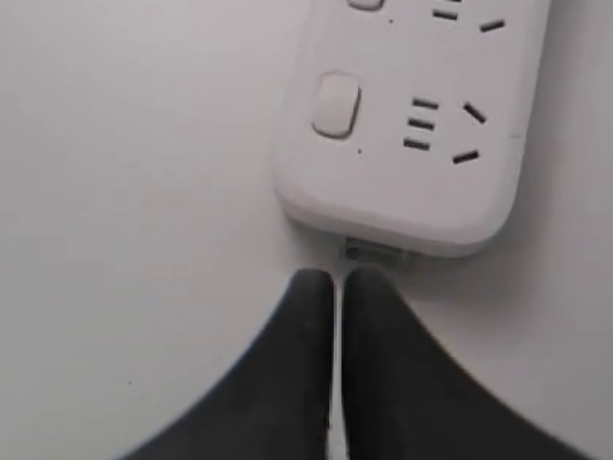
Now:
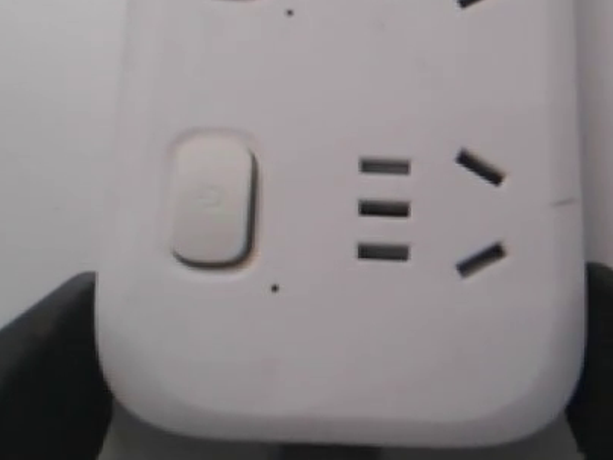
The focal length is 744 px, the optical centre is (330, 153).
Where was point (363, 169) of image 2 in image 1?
[414, 103]
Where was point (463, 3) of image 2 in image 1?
[483, 30]
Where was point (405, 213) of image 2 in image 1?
[431, 128]
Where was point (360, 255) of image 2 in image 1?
[404, 144]
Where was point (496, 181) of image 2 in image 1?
[482, 121]
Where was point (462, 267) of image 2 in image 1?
[455, 159]
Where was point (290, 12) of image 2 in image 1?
[391, 21]
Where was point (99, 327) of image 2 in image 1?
[277, 160]
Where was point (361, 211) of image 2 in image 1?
[409, 123]
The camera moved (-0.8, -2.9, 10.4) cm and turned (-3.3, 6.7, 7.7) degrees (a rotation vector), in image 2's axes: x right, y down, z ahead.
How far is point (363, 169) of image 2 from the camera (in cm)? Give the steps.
Same point in image 1: (414, 103)
Lens distortion: small
Without the rotation = (414, 103) rotated by (3.3, -6.7, -7.7) degrees = (317, 55)
Parallax in y = 55 - 169 = -114 px
Pixels from centre = 55 - 153 = -98 px
Depth = (focal length * move down - pixels from centre * move ahead) / parallax = (744 * (-2.9) - (-98) * 10.4) / (-114) = (-2157.6 - (-1019.2)) / (-114) = -1138.4 / (-114) = 10.0 cm
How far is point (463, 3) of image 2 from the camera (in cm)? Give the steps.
Same point in image 1: (483, 30)
Lens distortion: small
Without the rotation = (483, 30) rotated by (3.3, -6.7, -7.7) degrees = (375, -26)
Parallax in x = 375 - 463 = -88 px
Pixels from centre = 375 - 330 = 45 px
Depth = (focal length * move right - pixels from centre * move ahead) / parallax = (744 * (-0.8) - 45 * 10.4) / (-88) = (-595.2 - 468) / (-88) = -1063.2 / (-88) = 12.1 cm
